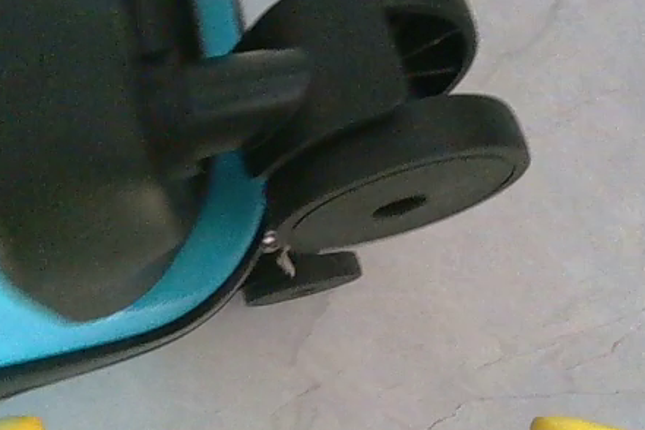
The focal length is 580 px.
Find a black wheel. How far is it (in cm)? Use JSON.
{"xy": [445, 152], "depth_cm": 10.5}
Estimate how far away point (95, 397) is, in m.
0.275
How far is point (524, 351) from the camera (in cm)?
31.2
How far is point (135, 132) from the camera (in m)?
0.089
